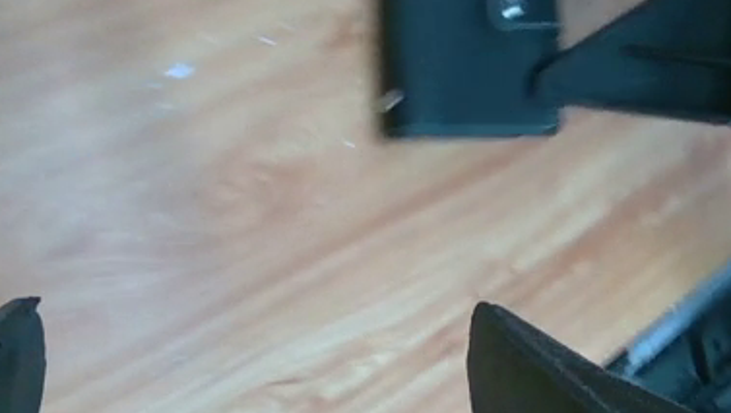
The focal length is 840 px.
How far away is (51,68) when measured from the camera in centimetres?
25.6

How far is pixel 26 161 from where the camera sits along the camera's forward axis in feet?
0.828

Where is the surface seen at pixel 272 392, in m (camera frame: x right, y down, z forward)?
(-0.036, 0.070, 0.314)

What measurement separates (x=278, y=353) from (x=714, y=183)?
29.7 cm

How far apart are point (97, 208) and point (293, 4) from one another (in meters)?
0.107

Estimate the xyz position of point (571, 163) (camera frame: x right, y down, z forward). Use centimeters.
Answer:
(9.6, -2.0, 41.6)

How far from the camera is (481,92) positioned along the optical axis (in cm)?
34.5

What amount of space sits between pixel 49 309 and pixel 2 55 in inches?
3.20

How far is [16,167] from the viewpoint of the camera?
250mm

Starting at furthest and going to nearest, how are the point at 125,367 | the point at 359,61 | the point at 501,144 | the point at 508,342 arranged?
1. the point at 501,144
2. the point at 359,61
3. the point at 125,367
4. the point at 508,342

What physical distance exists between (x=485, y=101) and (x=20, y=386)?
252 mm

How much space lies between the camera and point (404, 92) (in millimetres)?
332

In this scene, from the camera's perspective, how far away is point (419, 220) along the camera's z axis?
1.173 feet

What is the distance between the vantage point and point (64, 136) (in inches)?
10.22

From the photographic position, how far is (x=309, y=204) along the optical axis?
32.1 centimetres

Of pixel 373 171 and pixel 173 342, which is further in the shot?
pixel 373 171

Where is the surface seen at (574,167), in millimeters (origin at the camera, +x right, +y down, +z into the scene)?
(99, -18, 418)

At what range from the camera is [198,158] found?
0.954 feet

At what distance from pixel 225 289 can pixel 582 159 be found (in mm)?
204

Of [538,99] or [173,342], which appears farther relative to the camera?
[538,99]

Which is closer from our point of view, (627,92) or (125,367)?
(125,367)

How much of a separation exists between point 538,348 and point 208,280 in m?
0.191

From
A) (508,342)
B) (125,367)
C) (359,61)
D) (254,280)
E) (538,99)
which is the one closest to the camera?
(508,342)
